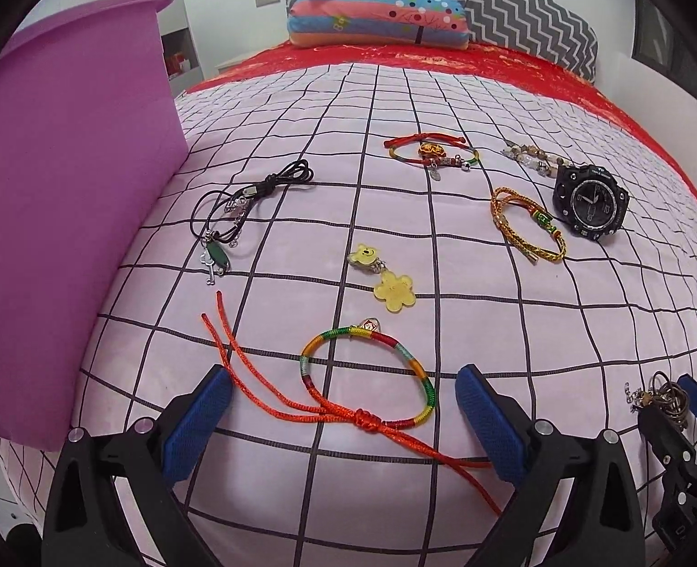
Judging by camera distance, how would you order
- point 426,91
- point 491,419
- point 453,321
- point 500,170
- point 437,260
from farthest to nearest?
point 426,91, point 500,170, point 437,260, point 453,321, point 491,419

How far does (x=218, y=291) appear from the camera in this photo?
0.425 ft

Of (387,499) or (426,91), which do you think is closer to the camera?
(387,499)

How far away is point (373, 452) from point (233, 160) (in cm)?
22.9

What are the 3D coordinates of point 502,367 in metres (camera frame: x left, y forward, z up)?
(-0.067, 0.104, -0.036)

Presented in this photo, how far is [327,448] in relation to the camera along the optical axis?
0.090 meters

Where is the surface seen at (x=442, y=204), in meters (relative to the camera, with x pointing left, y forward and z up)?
(-0.059, 0.163, 0.050)

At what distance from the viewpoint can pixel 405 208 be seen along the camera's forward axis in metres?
0.161

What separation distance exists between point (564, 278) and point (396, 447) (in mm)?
132

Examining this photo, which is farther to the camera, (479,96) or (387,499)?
(479,96)

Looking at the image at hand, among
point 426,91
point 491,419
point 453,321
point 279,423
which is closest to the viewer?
point 491,419

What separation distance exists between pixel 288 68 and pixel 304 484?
704 mm

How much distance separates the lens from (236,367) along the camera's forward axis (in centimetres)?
10.8

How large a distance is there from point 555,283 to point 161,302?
22.0 centimetres

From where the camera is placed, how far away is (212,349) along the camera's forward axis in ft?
0.369

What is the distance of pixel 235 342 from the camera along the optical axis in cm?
11.3

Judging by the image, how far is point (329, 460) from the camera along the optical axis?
0.287ft

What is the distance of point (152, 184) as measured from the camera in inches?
7.05

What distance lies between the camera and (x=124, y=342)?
0.113 metres

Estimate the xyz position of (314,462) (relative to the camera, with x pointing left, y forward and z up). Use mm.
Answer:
(12, 87, -66)

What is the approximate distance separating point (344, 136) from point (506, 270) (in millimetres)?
168

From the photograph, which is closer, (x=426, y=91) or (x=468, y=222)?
(x=468, y=222)

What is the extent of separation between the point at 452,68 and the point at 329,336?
0.659m
